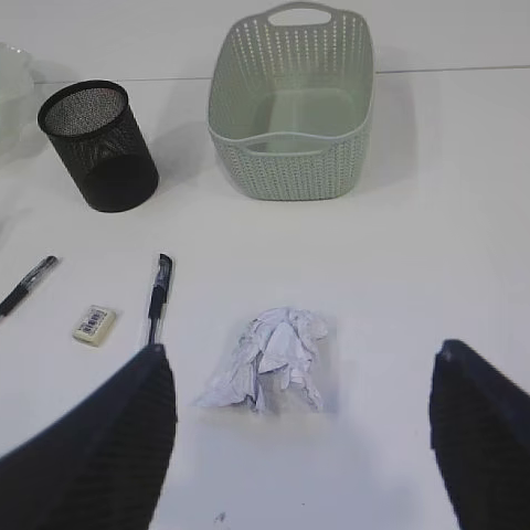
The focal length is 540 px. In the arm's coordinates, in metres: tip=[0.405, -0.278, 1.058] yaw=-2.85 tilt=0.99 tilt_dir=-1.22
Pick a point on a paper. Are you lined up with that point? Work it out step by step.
Paper: pixel (277, 347)
Going straight down, the gripper lands at: (333, 509)
Gap right in the picture ≈ -0.035 m
Gap up in the picture ≈ 0.106 m
Picture right, in the arm's axes = (cos(yaw), sin(yaw)) = (cos(-2.85), sin(-2.85)) = (-0.958, -0.287)
Picture up, in the arm's axes = (-sin(yaw), cos(yaw)) = (0.287, -0.958)
Move = gap right * picture right + gap up * picture up = -0.035 * (-0.958, -0.287) + 0.106 * (0.287, -0.958) = (0.064, -0.092) m
Goal = tip + move = (0.405, -0.278) + (0.064, -0.092) = (0.469, -0.370) m
Length of the move = sqrt(0.064^2 + (-0.092)^2) = 0.112 m
Lined up (within 0.02 m)? 0.112 >= 0.02, so no
